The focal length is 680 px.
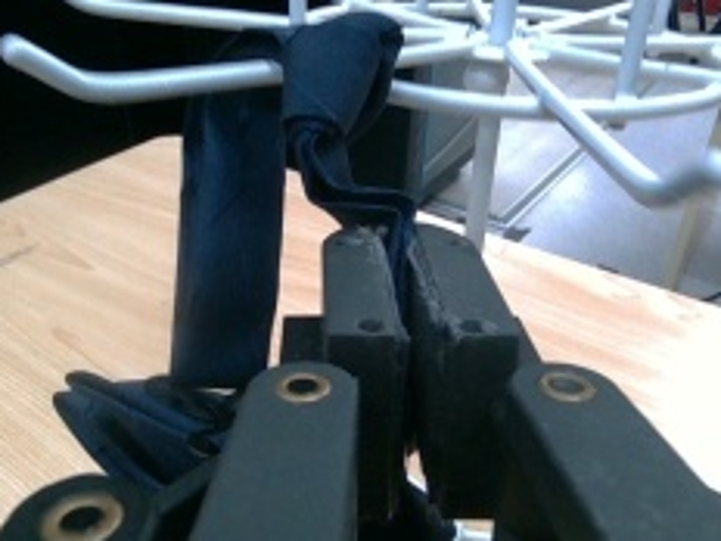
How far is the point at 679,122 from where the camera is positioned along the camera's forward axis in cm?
243.3

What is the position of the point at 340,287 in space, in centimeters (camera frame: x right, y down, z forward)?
(-0.3, 0.2, 8.9)

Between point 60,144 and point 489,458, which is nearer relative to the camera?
point 489,458

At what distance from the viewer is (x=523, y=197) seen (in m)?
1.927

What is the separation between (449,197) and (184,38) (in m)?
0.848

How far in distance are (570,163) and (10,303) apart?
1.962 metres

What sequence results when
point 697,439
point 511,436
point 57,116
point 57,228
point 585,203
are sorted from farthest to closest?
point 585,203 > point 57,116 > point 57,228 > point 697,439 > point 511,436

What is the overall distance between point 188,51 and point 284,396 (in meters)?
1.420

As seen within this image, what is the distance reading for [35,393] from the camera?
0.335m

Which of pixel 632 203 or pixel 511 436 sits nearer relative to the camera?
pixel 511 436

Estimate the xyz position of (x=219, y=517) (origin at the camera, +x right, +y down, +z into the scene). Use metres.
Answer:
(-0.011, 0.020, 0.054)

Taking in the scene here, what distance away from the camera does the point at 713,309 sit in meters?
0.415

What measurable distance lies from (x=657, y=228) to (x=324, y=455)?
191.8 centimetres

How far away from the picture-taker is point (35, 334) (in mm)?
372

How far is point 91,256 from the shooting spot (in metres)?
0.440

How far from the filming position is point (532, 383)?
73mm

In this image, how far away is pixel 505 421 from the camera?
0.244 ft
